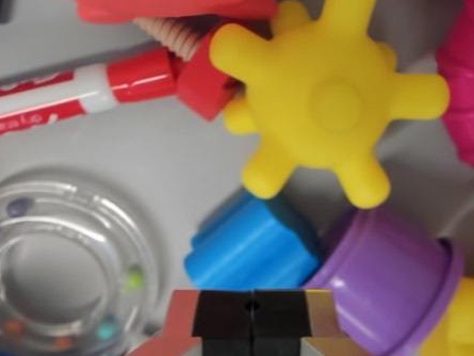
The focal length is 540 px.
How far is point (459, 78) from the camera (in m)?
0.18
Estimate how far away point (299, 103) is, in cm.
16.1
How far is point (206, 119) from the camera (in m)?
0.20
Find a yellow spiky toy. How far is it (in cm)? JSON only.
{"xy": [325, 87], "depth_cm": 15.8}
